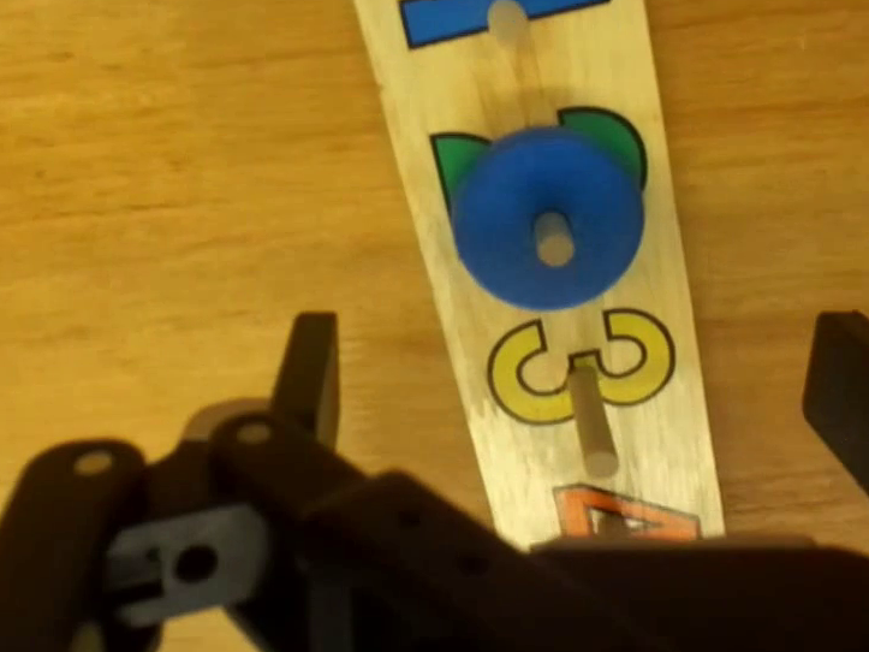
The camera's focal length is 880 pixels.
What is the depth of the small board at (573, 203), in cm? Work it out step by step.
True size ≈ 5.5 cm
Endpoints: (416, 230), (672, 187)
Size in pixels = √((672 − 416)² + (230 − 187)²) = 260 px
Distance = focal length × true size / size in pixels = 880 × 5.5 / 260 = 18.6 cm
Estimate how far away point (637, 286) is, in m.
0.195
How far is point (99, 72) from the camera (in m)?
0.188
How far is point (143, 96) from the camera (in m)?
0.189
